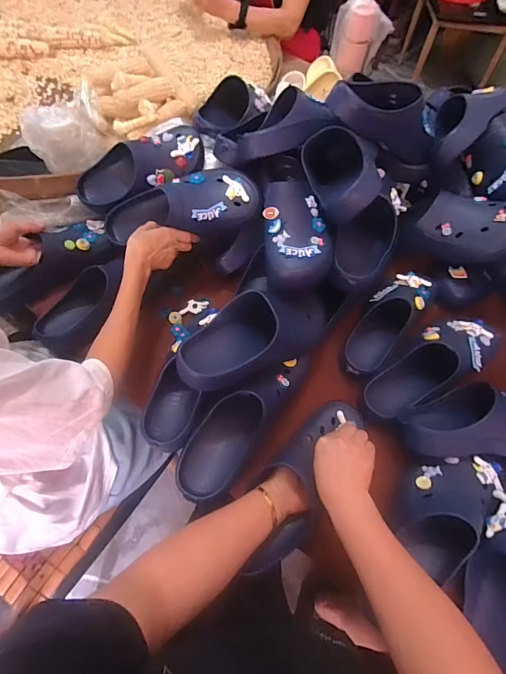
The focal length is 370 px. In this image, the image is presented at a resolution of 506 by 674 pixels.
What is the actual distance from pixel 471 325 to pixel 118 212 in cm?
69.5

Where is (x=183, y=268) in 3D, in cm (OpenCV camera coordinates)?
(-14.1, -13.9, 74.8)

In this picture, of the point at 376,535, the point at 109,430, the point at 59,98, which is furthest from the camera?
the point at 59,98

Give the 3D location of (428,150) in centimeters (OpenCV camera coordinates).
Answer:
(34.4, -36.5, 72.1)

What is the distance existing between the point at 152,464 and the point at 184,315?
310 mm

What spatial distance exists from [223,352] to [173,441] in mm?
162

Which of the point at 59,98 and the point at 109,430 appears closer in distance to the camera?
the point at 109,430

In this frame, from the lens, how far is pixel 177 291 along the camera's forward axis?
74.9 centimetres

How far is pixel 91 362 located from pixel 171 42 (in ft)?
3.675

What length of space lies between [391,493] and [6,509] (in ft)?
1.839

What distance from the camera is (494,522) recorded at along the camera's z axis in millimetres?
496

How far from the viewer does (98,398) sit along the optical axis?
474 mm

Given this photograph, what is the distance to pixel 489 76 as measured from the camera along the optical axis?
2112mm

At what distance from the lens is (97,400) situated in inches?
18.67

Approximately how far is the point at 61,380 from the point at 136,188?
1.375ft

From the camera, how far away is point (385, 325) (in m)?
0.662

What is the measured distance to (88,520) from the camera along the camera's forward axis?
2.177ft

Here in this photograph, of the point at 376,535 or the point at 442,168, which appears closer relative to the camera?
the point at 376,535

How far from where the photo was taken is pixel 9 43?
1009 millimetres

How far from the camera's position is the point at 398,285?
70.5 cm

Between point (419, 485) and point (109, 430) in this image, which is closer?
point (419, 485)

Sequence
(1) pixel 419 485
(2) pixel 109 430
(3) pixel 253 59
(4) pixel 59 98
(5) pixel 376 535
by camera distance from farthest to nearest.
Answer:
(3) pixel 253 59, (4) pixel 59 98, (2) pixel 109 430, (1) pixel 419 485, (5) pixel 376 535

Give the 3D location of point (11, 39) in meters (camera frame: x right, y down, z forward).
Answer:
(-0.660, -0.814, 1.008)
